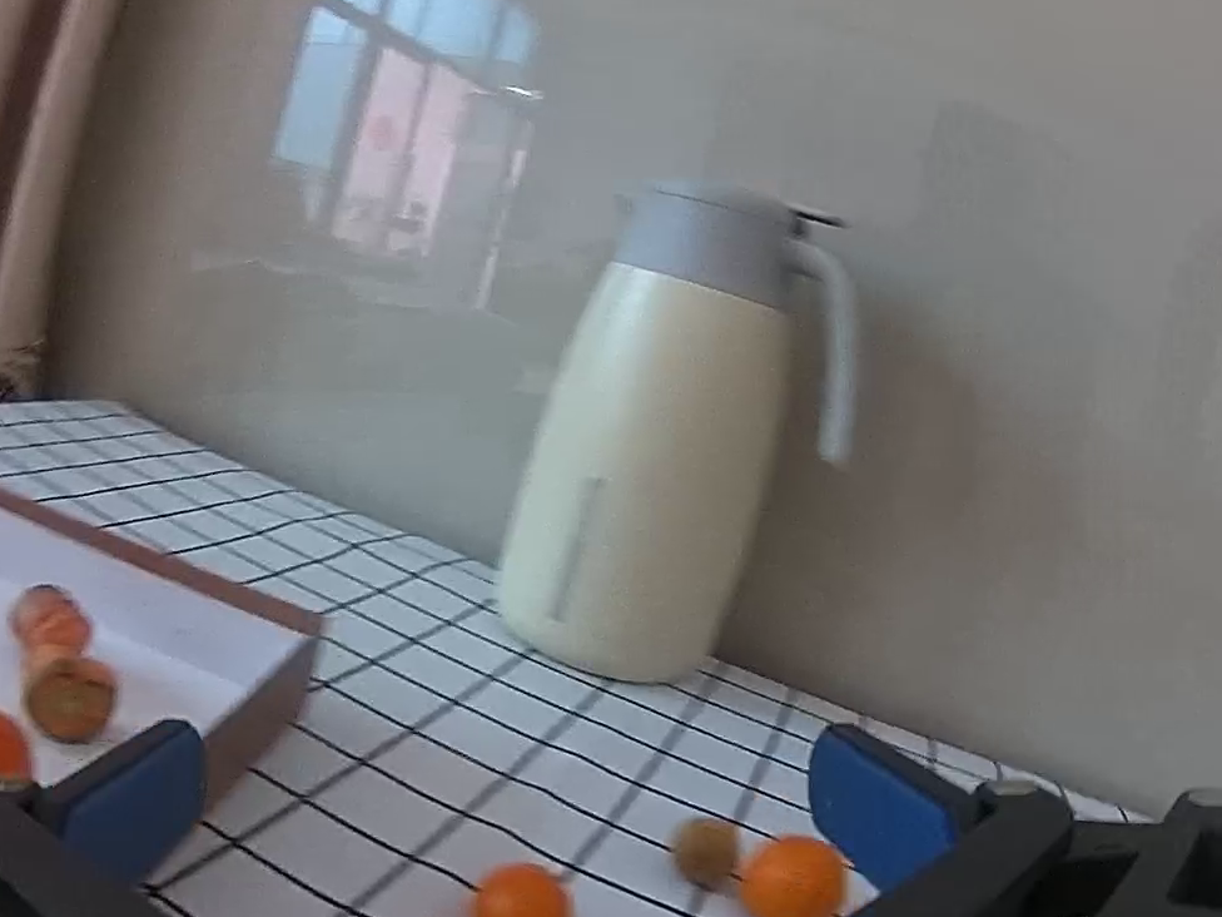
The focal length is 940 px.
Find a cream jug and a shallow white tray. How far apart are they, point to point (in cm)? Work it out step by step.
Cream jug: at (660, 436), depth ≈ 48.1 cm
Shallow white tray: at (272, 677), depth ≈ 32.4 cm
Gap across the image ≈ 19.0 cm
Depth gap = 48.1 - 32.4 = 15.7 cm
Distance = √(gap across the image² + depth gap²) = √(19.0² + 15.7²) = 24.6 cm
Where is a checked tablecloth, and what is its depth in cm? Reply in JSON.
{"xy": [410, 611], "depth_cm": 53.3}
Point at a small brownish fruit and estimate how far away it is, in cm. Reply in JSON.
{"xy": [706, 852], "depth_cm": 33.4}
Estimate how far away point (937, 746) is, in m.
0.528
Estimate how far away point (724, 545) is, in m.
0.506
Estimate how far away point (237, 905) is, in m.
0.264
